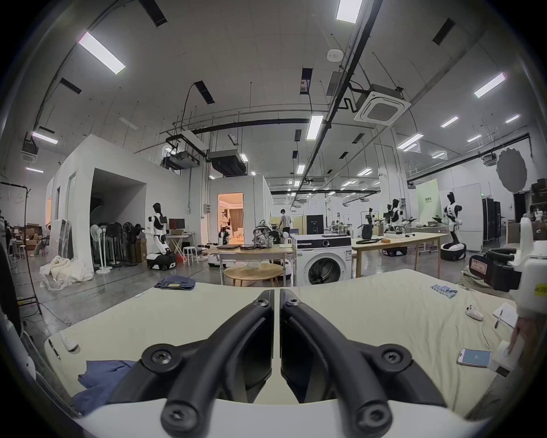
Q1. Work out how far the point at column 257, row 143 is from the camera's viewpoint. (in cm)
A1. That's 790 centimetres.

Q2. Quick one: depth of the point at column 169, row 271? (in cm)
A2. It's about 304 centimetres away.

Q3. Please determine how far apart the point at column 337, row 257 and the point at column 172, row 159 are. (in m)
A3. 6.04 metres or so.

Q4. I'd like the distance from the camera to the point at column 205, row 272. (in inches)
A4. Estimated at 129 inches.

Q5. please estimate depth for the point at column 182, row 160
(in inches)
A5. It's roughly 198 inches from the lens.

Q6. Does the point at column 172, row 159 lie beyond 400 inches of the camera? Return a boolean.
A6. False

